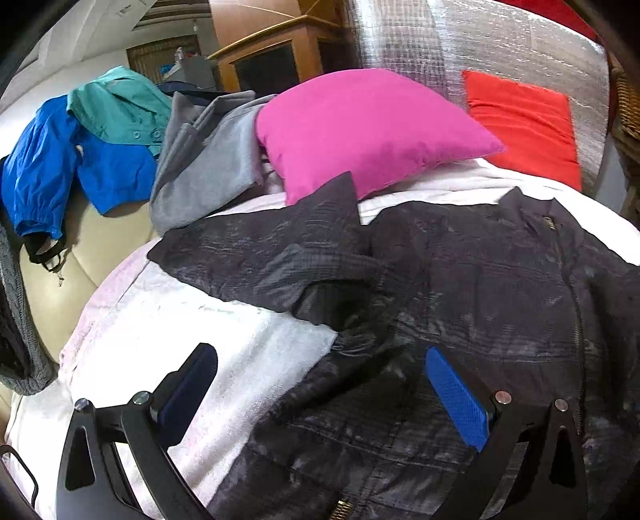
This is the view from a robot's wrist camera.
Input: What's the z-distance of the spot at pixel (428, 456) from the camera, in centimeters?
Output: The depth is 11.5 centimeters.
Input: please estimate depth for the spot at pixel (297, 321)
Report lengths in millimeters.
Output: 238 millimeters, roughly.
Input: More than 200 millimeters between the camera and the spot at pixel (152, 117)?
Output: Yes.
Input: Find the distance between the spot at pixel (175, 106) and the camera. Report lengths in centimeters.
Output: It's 42.6 centimeters away.
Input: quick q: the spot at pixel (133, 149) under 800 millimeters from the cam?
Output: Yes.
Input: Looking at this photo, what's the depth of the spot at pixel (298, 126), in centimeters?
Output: Approximately 36.8 centimeters.
